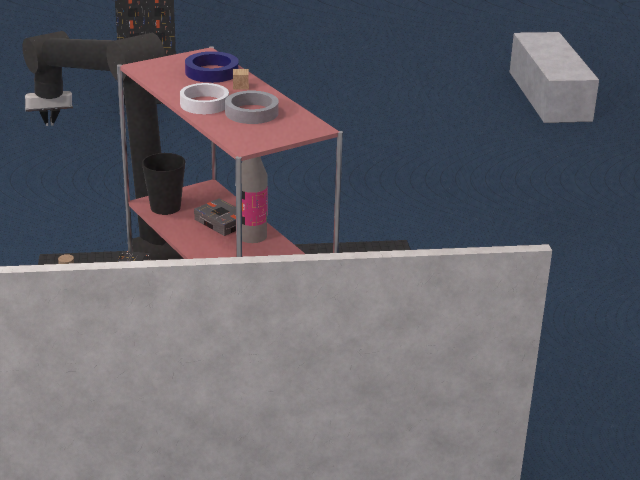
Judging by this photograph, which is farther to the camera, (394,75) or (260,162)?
(394,75)

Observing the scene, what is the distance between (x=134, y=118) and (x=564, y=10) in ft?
14.666

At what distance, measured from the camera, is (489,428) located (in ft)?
6.914

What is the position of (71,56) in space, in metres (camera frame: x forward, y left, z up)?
(2.814, 0.580, 0.428)

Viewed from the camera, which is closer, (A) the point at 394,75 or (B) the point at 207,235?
(B) the point at 207,235

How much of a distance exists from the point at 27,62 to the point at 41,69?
2.20 inches

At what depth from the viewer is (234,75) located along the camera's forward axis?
2313mm

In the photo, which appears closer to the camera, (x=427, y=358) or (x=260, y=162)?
(x=427, y=358)

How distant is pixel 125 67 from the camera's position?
241.1 centimetres

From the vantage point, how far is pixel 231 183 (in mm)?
4727

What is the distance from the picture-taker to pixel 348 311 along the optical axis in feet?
6.393

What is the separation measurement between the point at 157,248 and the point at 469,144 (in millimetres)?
2576

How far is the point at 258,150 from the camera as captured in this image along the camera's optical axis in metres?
2.095

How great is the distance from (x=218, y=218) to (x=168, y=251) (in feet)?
1.147

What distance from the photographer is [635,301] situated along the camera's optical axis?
4.053 metres

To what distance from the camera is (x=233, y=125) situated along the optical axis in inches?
85.93

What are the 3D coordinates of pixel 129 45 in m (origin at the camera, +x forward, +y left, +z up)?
(2.561, 0.404, 0.413)
